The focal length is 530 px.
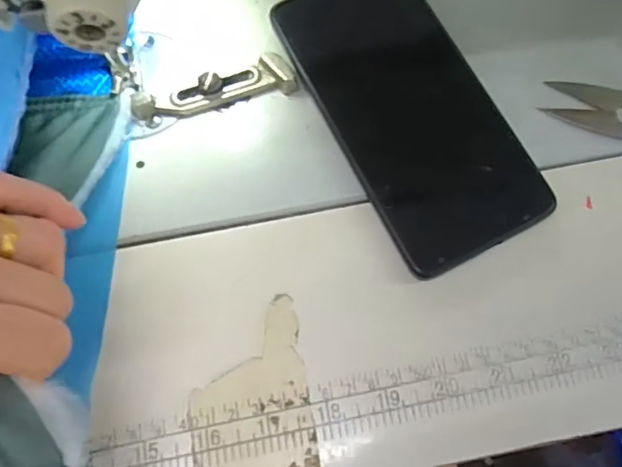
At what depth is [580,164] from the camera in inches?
9.86

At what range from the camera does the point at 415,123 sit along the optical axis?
0.251 metres

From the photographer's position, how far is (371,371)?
23.3 cm

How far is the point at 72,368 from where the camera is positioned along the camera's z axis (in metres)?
0.239

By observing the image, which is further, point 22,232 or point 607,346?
point 607,346

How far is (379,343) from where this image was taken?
0.779 ft

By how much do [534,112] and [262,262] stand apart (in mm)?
157

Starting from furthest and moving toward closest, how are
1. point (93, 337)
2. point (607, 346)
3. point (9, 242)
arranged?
1. point (93, 337)
2. point (607, 346)
3. point (9, 242)

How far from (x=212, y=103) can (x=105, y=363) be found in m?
0.133

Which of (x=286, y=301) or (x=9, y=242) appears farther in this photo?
(x=286, y=301)

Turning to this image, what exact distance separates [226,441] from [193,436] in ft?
0.046

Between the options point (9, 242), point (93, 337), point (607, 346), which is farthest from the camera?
point (93, 337)

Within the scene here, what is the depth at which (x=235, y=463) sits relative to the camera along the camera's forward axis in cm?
22.7

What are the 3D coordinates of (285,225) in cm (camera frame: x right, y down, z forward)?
(-1.1, -0.4, 25.6)

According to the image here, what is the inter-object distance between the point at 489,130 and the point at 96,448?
22.3 centimetres

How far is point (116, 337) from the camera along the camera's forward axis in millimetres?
247

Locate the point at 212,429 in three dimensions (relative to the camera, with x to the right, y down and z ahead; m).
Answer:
(-0.042, 0.084, 0.232)

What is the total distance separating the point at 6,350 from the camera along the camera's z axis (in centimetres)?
17.3

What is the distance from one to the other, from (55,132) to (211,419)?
156 mm

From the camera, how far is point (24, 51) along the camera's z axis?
0.250 m

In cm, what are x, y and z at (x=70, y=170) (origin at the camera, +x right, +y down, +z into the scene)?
(-10.8, -2.8, 25.2)

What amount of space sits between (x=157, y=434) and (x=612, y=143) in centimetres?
25.2

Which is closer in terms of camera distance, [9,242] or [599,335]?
[9,242]
